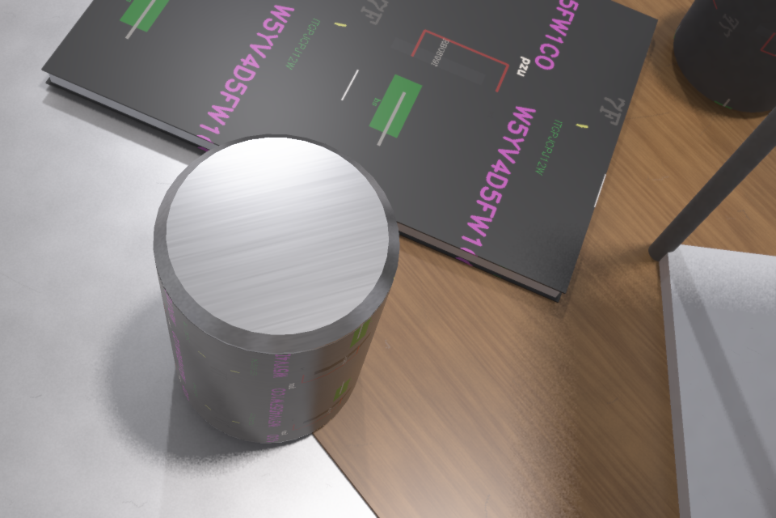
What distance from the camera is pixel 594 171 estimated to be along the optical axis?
0.418m

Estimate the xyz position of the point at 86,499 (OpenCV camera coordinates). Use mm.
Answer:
(-112, 89, 336)

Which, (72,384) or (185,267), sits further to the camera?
(72,384)

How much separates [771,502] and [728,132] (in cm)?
18.6

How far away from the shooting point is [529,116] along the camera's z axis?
1.399ft

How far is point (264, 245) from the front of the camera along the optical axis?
0.268m

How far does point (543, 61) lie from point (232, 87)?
151 mm

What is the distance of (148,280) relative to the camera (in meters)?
0.377

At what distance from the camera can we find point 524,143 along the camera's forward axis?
1.375ft

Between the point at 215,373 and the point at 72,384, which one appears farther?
the point at 72,384

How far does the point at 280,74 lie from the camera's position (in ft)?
1.365

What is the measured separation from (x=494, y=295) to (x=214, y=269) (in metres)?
0.165

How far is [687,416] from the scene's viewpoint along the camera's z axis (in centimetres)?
37.3

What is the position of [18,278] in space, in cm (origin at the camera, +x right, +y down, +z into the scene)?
(-15.1, 0.8, 36.9)

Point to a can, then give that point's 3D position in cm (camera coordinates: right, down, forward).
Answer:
(273, 282), at (-3.3, 0.7, 26.3)

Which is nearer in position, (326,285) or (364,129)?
(326,285)

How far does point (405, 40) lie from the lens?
43.5cm

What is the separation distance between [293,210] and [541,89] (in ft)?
0.662
